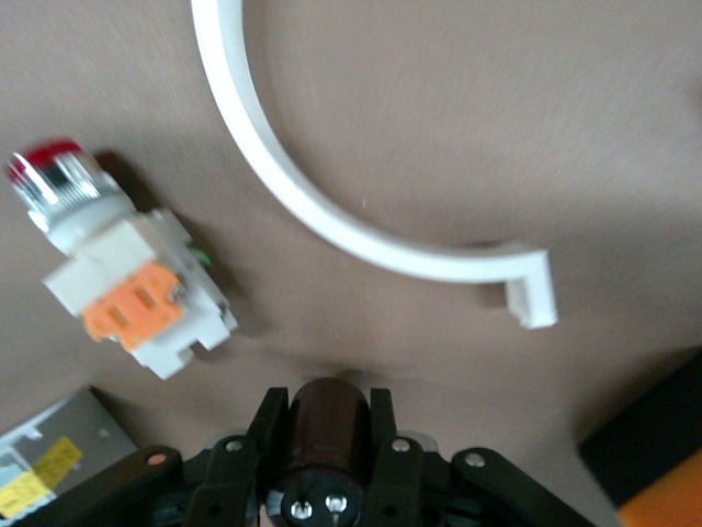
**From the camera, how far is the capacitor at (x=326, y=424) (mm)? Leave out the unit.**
130

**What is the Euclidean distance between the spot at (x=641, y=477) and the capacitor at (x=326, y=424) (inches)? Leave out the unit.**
4.4

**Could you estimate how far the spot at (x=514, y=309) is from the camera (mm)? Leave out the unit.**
135

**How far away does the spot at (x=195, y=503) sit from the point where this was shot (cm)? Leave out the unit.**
8.7

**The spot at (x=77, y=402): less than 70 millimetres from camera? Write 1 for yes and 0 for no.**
0

